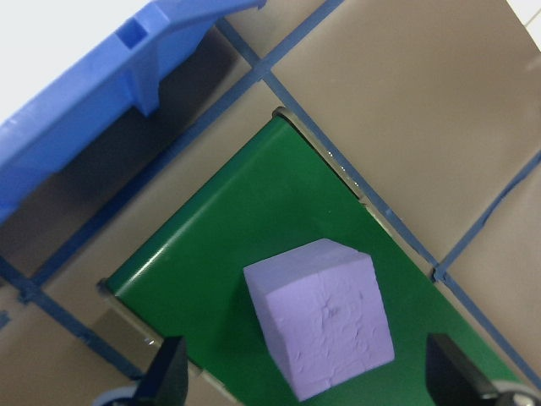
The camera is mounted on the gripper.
From where this photo was taken, how far away is the surface at column 59, row 309 in centimeters?
28.2 cm
Distance of the surface at column 424, row 320 from the lens in centimeters?
28.2 cm
Given 60 cm, is the surface at column 97, row 167 nearer the camera than that? Answer yes or no.
Yes
Does the surface at column 91, row 386 or the surface at column 8, row 33 sit farther from the camera?
The surface at column 91, row 386
What depth does the camera see the surface at column 296, row 307 at in centimeters?
19.7 cm
Checking: how far is the surface at column 296, row 307 from the surface at column 59, row 309 in centimeters?
18.8 cm
